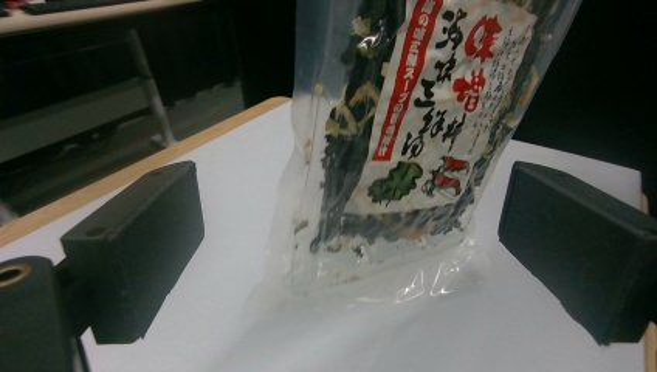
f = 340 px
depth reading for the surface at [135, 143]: 189 cm
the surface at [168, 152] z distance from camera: 49 cm
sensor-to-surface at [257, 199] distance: 38 cm
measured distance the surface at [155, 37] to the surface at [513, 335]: 236 cm
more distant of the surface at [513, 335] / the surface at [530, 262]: the surface at [513, 335]
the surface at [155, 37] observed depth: 202 cm
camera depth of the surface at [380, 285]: 28 cm
